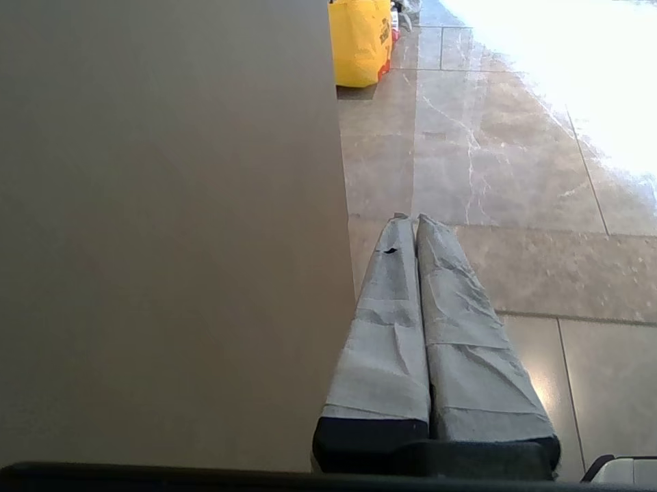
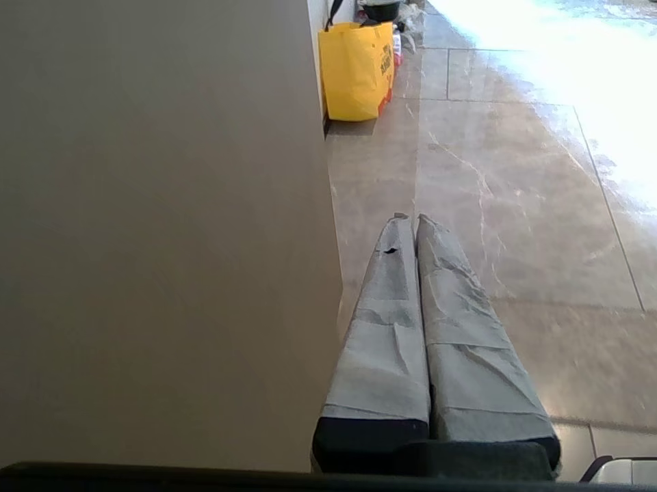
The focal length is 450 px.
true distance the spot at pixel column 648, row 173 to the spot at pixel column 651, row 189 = 69 millimeters
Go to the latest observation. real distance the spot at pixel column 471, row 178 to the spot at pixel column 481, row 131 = 242 millimeters
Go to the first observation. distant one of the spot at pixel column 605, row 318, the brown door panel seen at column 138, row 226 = the spot at pixel column 605, row 318
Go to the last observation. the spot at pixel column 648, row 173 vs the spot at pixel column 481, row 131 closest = the spot at pixel column 648, row 173
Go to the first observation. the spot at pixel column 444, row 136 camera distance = 1314 millimeters
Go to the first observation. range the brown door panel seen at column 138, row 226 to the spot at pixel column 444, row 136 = 1227 millimeters
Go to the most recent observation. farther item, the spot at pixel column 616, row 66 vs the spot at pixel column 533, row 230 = the spot at pixel column 616, row 66
